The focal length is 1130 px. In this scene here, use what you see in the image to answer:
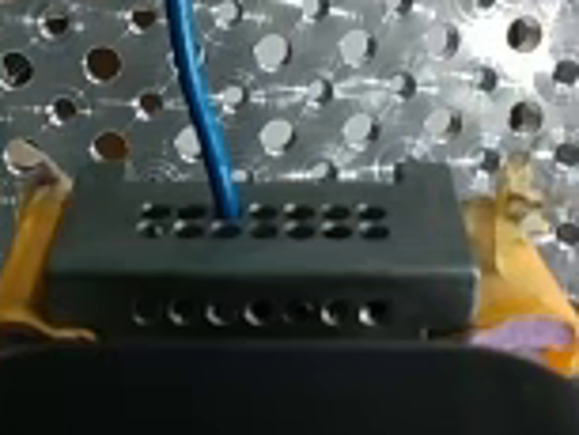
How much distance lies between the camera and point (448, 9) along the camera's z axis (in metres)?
0.266

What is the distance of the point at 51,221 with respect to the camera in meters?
0.123

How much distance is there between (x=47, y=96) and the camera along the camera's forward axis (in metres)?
0.258

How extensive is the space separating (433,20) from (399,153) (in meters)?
0.033

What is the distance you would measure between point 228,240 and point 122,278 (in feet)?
0.038

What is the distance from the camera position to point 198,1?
0.258 metres

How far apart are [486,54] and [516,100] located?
14 mm

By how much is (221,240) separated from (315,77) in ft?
0.511

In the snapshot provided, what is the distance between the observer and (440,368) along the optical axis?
3.38 inches

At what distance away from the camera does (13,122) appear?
25.9 cm

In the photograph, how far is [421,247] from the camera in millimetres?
114

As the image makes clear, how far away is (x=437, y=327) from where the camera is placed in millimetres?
114

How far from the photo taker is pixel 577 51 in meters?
0.273

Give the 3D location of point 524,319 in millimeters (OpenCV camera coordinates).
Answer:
(24, 10, 117)

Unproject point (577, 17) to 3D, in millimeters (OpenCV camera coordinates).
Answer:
(69, -48, 271)

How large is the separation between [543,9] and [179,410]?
0.688ft

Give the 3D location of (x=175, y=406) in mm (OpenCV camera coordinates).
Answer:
(-8, 13, 81)

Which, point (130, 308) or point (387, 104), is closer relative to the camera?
point (130, 308)

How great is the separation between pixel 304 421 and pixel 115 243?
0.040 metres
